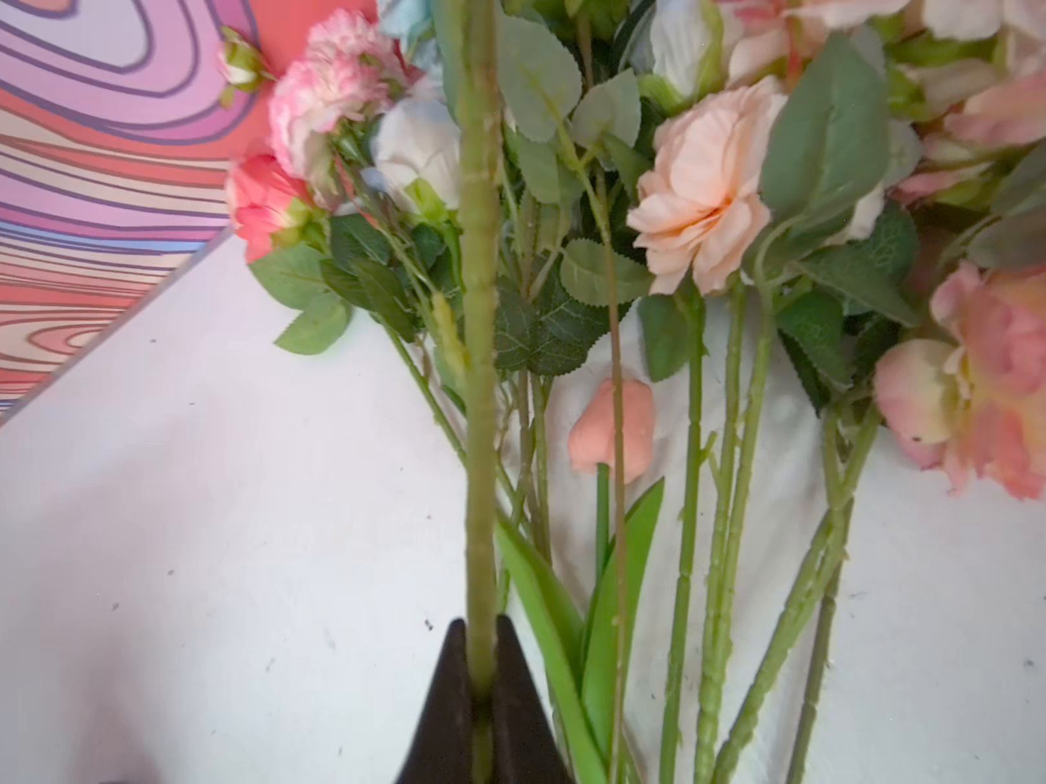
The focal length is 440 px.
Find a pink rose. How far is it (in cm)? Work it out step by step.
Position in the image: (697, 219)
Edges: (643, 175), (757, 191)
Span in the image = sqrt((757 - 643)^2 + (191 - 175)^2) = 115 px
Real span: about 3.8 cm
Depth = focal length * real span / span in the image = 440 * 3.8 / 115 = 14.5 cm
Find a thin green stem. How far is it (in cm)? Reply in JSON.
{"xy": [671, 687], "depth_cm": 17.2}
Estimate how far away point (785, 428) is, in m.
0.183
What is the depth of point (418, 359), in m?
0.262
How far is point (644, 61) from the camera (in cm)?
18.3
